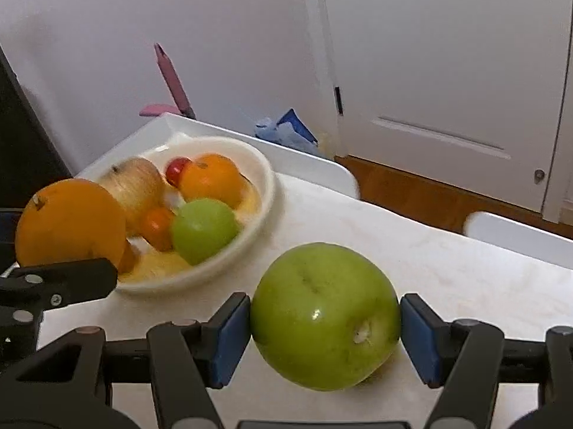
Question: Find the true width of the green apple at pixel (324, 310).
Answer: 1.8 in.

